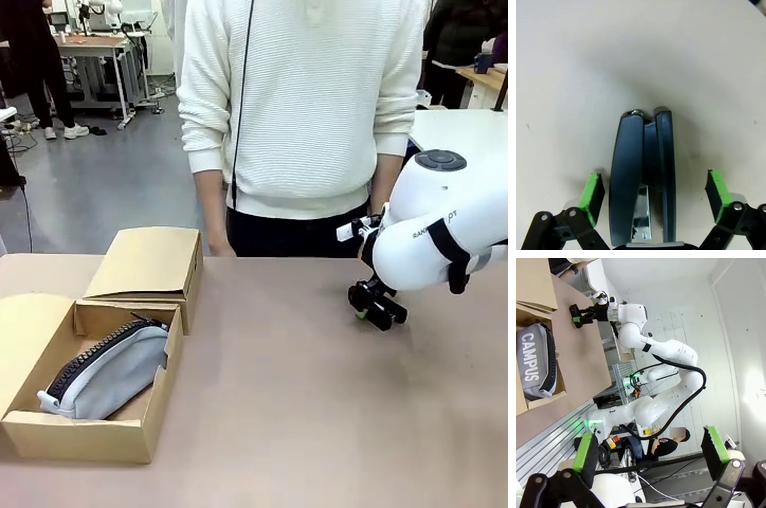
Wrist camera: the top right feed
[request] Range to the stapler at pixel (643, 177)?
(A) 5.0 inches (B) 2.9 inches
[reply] A
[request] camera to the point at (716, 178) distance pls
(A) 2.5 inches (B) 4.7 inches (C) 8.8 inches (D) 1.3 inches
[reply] B
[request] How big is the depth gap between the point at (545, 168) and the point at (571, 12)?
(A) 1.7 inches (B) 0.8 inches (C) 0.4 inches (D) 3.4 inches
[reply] B
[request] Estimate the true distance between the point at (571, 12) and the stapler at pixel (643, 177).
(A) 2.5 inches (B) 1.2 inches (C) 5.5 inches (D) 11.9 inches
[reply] C
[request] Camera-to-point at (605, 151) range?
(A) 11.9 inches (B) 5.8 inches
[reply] B
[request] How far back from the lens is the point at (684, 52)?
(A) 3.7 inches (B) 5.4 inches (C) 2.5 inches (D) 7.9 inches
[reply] B
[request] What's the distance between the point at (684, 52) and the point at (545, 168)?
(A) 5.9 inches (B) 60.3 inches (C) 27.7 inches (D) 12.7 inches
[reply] A
